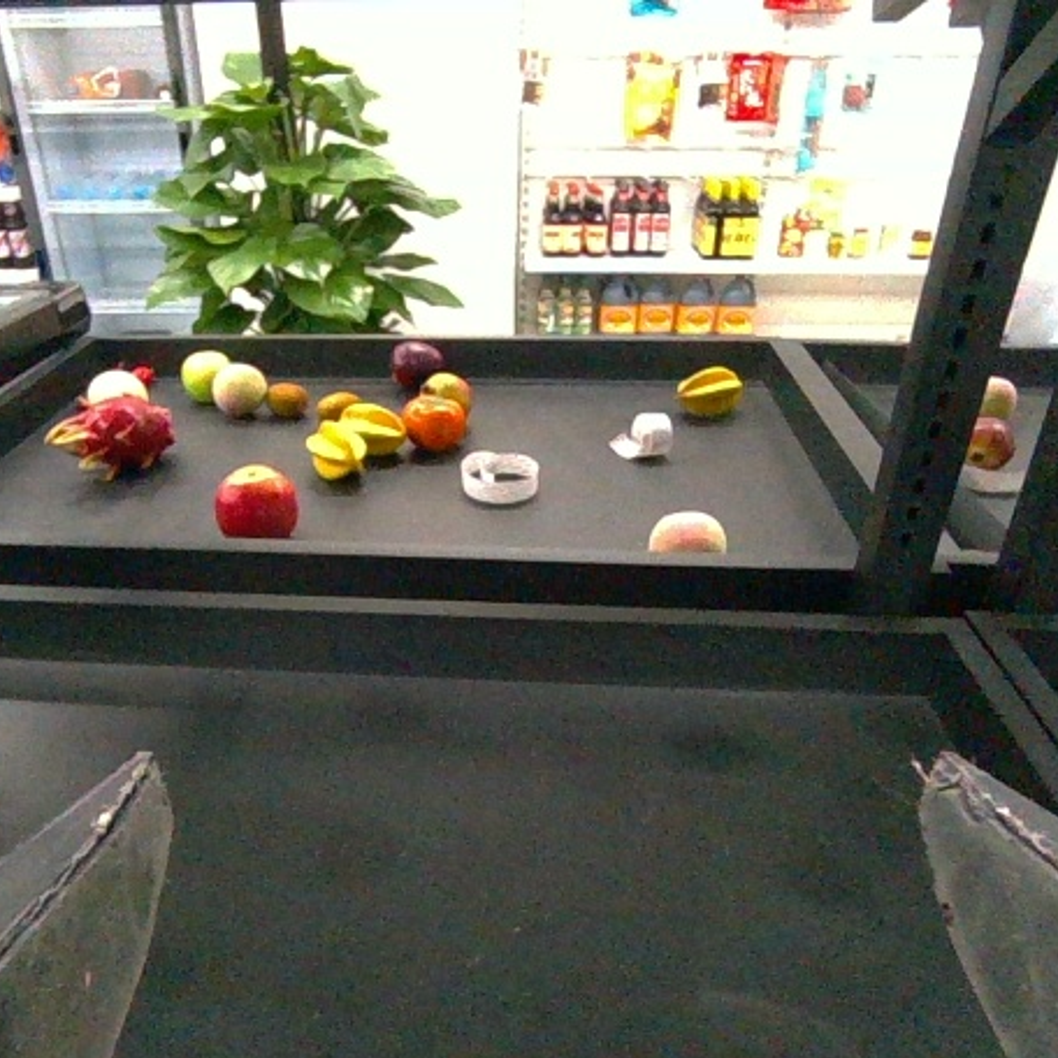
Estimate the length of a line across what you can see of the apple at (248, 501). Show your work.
True span ≈ 9.3 cm
Endpoints: (214, 501), (295, 501)
Apparent span = 295 − 214 = 81 px
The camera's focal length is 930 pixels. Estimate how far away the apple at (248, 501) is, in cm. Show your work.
Depth = focal length × true span / apparent span = 930 × 9.3 / 81 = 106.8 cm
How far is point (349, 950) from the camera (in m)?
0.597
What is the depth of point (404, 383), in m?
1.508
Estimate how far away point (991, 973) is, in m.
0.088
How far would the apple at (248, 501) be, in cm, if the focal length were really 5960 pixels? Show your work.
Depth = focal length × true span / apparent span = 5960 × 9.3 / 81 = 684.3 cm
